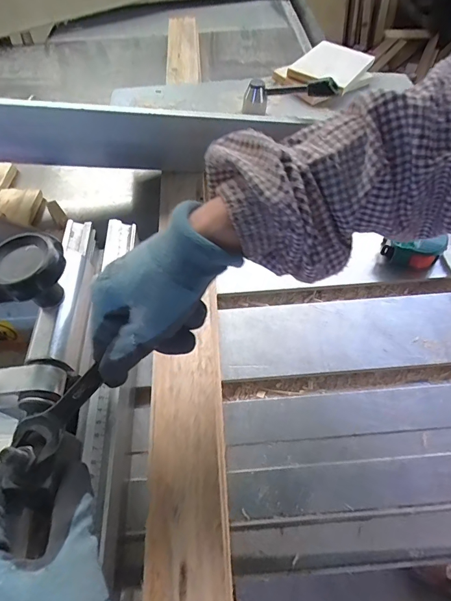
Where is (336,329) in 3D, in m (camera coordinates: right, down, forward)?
(0.123, 0.032, 0.406)

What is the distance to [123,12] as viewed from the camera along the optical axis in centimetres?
96.1

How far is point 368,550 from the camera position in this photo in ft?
0.952

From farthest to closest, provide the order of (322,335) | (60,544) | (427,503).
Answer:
(322,335), (427,503), (60,544)

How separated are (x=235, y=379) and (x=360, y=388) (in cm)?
13.0

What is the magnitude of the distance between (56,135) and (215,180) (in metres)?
0.293

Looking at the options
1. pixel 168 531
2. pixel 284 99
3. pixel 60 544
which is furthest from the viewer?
pixel 284 99

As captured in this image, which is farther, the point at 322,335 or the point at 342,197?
the point at 322,335

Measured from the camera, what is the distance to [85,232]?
1.351ft

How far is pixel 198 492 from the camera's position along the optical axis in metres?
0.288

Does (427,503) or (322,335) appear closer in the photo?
(427,503)

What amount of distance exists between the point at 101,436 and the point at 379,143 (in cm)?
28.5

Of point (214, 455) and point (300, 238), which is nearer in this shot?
point (300, 238)

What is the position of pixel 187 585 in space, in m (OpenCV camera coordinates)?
(-0.026, 0.199, 0.255)

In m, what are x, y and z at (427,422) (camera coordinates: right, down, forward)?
(0.190, 0.115, 0.345)

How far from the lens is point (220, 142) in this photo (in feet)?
0.814

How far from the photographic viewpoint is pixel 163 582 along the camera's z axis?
0.845ft

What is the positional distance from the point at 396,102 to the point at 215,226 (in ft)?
0.417

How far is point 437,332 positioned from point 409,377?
0.196 feet

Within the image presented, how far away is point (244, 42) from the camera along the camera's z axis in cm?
80.7

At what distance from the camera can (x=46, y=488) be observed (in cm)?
23.2

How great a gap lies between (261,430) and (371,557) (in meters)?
0.127

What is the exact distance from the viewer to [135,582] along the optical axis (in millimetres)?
282
